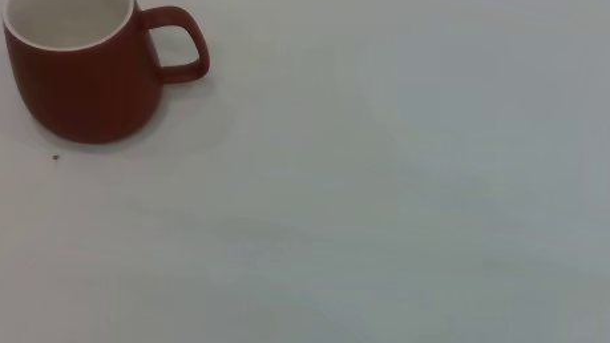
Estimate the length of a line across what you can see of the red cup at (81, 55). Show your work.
Physical size ~ 10.1 cm
Opposite edges: (25, 103), (138, 7)
Size in the image = sqrt((138 - 25)**2 + (103 - 7)**2) = 148 px
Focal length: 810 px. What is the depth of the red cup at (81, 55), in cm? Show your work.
Distance from the camera = focal length * physical size / size in the image = 810 * 10.1 / 148 = 55.3 cm
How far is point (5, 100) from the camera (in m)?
0.583
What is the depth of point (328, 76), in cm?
61.8
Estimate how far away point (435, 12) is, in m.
0.661
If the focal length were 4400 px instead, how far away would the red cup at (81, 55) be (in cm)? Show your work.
Distance from the camera = focal length * physical size / size in the image = 4400 * 10.1 / 148 = 300.3 cm
